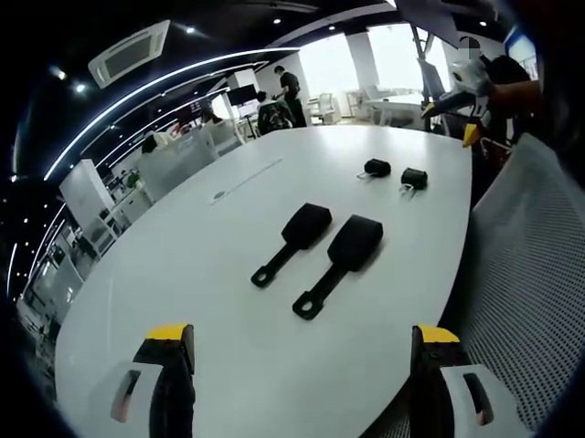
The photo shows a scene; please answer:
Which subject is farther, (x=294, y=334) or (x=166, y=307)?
(x=166, y=307)

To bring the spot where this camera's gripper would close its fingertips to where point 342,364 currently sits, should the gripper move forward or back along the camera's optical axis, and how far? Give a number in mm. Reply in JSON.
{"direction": "forward", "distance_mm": 39}

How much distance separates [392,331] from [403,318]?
0.019m

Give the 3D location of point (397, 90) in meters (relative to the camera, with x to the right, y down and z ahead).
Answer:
(1.790, -2.687, 2.573)

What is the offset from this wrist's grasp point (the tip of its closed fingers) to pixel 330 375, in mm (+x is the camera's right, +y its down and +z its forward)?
(24, 78, 33)

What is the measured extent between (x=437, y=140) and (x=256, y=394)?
0.788 m

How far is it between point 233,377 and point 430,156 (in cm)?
61.3

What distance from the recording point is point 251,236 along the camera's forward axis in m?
0.342

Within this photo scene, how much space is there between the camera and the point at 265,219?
37.3 cm

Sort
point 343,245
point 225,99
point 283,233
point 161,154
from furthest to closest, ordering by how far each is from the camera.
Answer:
1. point 225,99
2. point 161,154
3. point 283,233
4. point 343,245

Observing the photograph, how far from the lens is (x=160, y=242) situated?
44.8cm

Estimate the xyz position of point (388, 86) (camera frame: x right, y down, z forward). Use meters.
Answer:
(1.771, -3.035, 2.830)

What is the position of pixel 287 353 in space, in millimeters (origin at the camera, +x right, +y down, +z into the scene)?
(-15, 127, 177)

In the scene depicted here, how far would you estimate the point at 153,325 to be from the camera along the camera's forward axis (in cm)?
23.8

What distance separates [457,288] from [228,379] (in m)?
0.290

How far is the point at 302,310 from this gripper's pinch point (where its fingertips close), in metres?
0.097

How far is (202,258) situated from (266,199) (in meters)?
0.194

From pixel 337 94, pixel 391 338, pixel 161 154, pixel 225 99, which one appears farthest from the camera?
pixel 337 94

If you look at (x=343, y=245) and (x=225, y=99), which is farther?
(x=225, y=99)

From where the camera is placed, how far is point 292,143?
2.502ft

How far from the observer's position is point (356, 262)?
0.224 m

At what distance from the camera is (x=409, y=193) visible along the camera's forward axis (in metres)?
0.316

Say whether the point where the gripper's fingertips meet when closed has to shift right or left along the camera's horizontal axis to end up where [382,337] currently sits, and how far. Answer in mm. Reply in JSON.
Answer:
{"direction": "right", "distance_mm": 78}

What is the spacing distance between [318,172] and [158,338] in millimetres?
465

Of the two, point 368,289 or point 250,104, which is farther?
point 250,104

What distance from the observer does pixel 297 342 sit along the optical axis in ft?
0.604

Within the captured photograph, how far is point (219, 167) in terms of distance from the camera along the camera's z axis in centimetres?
81.9
